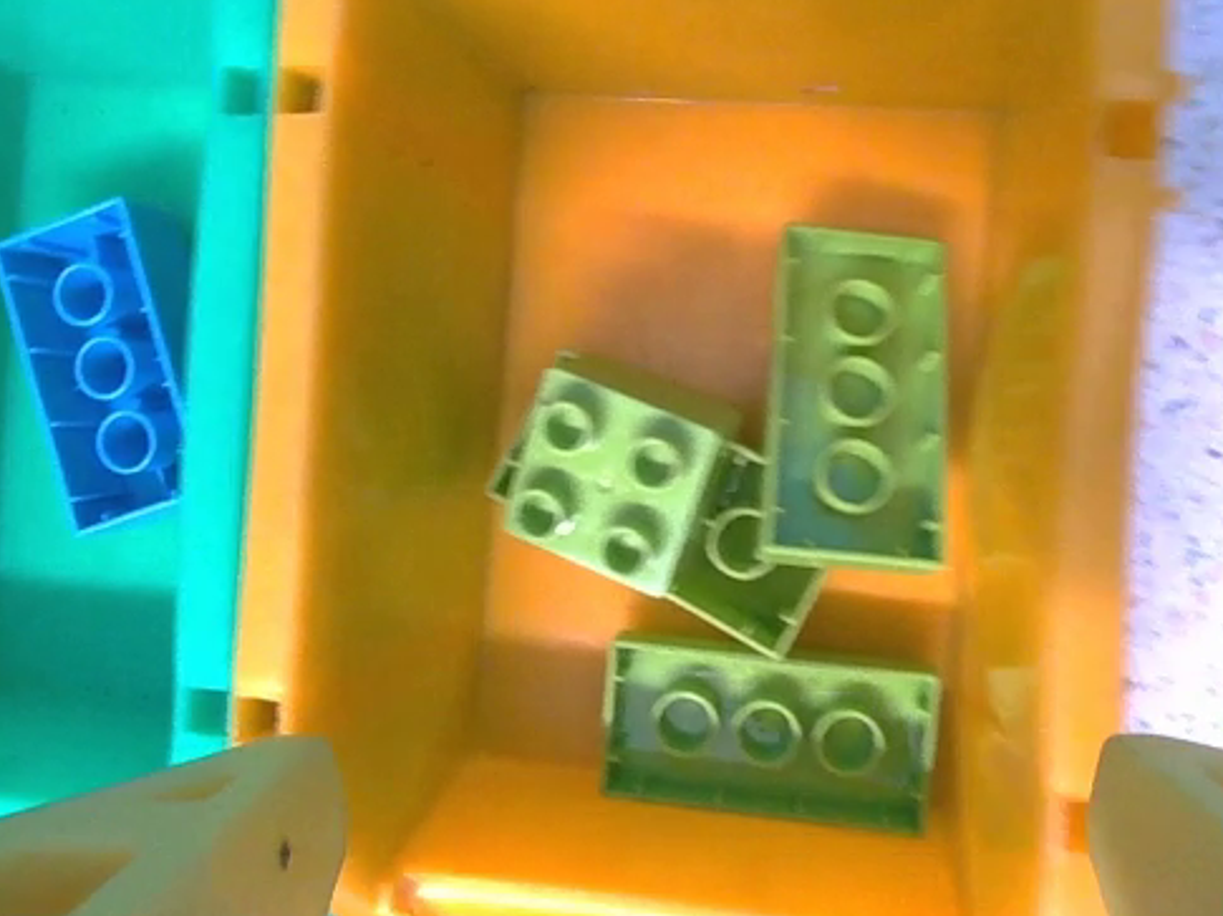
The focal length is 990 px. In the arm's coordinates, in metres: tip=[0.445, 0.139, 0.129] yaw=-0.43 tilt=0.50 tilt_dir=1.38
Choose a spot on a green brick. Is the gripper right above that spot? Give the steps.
Green brick: at (714, 725)
Going straight down, the gripper lands at: (775, 620)
Gap right in the picture ≈ -0.013 m
Gap up in the picture ≈ -0.022 m
Picture right, in the arm's axes = (cos(yaw), sin(yaw)) = (cos(-0.43), sin(-0.43)) = (0.909, -0.417)
Picture up, in the arm's axes = (-sin(yaw), cos(yaw)) = (0.417, 0.909)
Move = gap right × picture right + gap up × picture up = -0.013 × (0.909, -0.417) + (-0.022) × (0.417, 0.909) = (-0.021, -0.015) m
Goal = tip + move = (0.445, 0.139) + (-0.021, -0.015) = (0.424, 0.124) m
Length of the move = √((-0.021)² + (-0.015)²) = 0.026 m
Lined up (within 0.02 m)? 0.026 ≥ 0.02, so no
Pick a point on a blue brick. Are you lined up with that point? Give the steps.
Blue brick: at (94, 283)
Going straight down, the gripper lands at: (775, 620)
Gap right in the picture ≈ -0.145 m
Gap up in the picture ≈ 0.068 m
Picture right, in the arm's axes = (cos(yaw), sin(yaw)) = (cos(-0.43), sin(-0.43)) = (0.909, -0.417)
Picture up, in the arm's axes = (-sin(yaw), cos(yaw)) = (0.417, 0.909)
Move = gap right × picture right + gap up × picture up = -0.145 × (0.909, -0.417) + 0.068 × (0.417, 0.909) = (-0.103, 0.122) m
Goal = tip + move = (0.445, 0.139) + (-0.103, 0.122) = (0.342, 0.261) m
Length of the move = √((-0.103)² + 0.122²) = 0.160 m
Lined up (within 0.02 m)? 0.160 ≥ 0.02, so no
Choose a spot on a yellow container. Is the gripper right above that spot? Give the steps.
Yellow container: at (576, 74)
Going straight down, the gripper lands at: (775, 620)
Gap right in the picture ≈ -0.039 m
Gap up in the picture ≈ 0.106 m
Picture right, in the arm's axes = (cos(yaw), sin(yaw)) = (cos(-0.43), sin(-0.43)) = (0.909, -0.417)
Picture up, in the arm's axes = (-sin(yaw), cos(yaw)) = (0.417, 0.909)
Move = gap right × picture right + gap up × picture up = -0.039 × (0.909, -0.417) + 0.106 × (0.417, 0.909) = (0.009, 0.113) m
Goal = tip + move = (0.445, 0.139) + (0.009, 0.113) = (0.454, 0.252) m
Length of the move = √(0.009² + 0.113²) = 0.113 m
Lined up (within 0.02 m)? 0.113 ≥ 0.02, so no
